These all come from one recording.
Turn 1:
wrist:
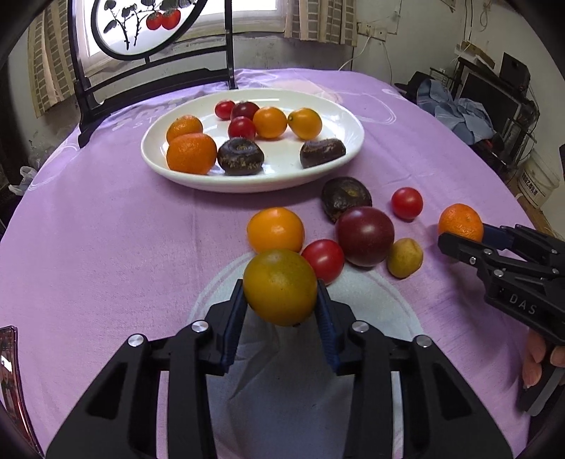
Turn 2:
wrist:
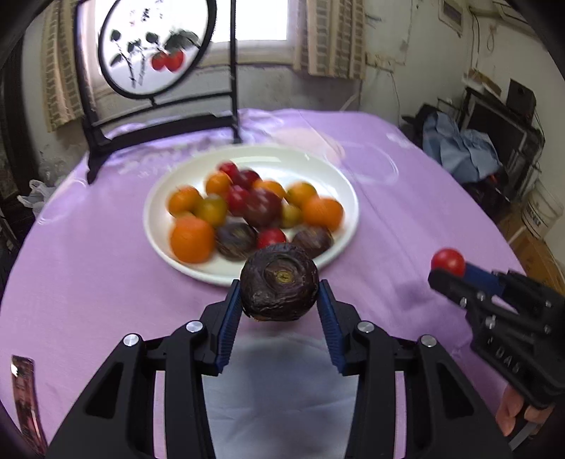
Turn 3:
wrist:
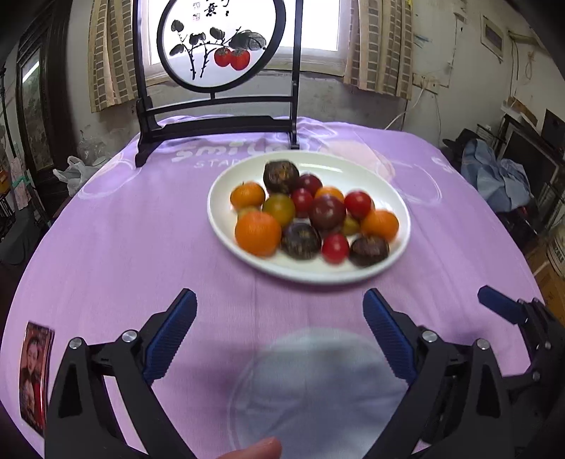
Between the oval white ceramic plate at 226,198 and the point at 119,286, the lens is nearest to the point at 119,286.
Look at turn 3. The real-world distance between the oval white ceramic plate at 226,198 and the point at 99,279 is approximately 20 centimetres.
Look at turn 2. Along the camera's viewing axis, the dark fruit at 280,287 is 11 centimetres out.
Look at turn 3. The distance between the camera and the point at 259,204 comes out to 25 centimetres.
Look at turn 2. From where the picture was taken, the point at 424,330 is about 16 centimetres away.
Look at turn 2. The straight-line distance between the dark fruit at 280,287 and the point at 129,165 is 43 centimetres.
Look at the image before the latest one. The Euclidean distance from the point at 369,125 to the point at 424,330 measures 51 centimetres.
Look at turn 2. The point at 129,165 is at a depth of 35 centimetres.
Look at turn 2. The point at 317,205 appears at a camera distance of 21 centimetres.
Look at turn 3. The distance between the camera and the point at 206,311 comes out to 18 centimetres.
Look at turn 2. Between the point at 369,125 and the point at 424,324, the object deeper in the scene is the point at 369,125.
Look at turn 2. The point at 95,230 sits 23 centimetres from the camera.
